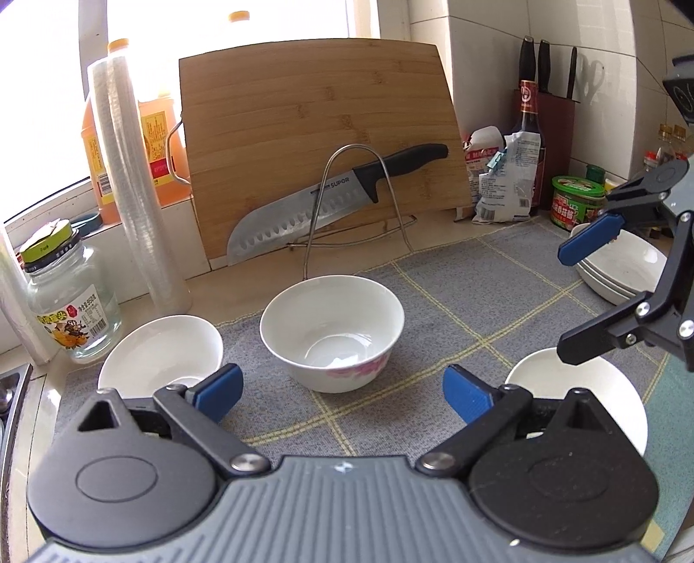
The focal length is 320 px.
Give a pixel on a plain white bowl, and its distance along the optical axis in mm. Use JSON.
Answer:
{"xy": [607, 389], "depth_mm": 167}

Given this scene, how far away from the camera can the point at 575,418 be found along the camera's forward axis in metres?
0.07

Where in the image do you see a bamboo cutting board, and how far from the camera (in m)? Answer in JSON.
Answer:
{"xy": [312, 143], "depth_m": 0.340}

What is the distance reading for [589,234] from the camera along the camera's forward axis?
17.0 cm

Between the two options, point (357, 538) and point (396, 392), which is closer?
point (357, 538)

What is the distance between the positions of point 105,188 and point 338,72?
1.069ft

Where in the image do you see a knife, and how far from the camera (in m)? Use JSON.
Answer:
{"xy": [330, 203], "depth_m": 0.353}

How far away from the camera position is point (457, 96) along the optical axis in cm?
45.7

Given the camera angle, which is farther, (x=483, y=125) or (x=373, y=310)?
(x=483, y=125)

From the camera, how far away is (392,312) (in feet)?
0.82

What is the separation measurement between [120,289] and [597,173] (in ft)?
2.62

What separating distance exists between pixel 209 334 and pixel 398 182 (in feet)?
0.91

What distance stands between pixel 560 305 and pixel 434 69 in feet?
1.16

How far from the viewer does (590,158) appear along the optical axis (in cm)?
46.2

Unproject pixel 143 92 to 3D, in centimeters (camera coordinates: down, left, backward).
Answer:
(-25.4, 25.7, -29.6)

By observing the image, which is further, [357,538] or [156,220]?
[156,220]

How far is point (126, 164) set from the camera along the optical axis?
0.799 feet

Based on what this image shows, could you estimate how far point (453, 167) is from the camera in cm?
39.8

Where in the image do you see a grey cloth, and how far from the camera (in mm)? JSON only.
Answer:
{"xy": [469, 299], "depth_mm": 327}

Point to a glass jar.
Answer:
(65, 299)

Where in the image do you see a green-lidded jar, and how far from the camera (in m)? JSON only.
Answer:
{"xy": [577, 201], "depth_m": 0.413}

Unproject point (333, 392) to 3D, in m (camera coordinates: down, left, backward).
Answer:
(0.075, 0.008, -0.232)

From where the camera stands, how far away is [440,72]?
0.37 metres
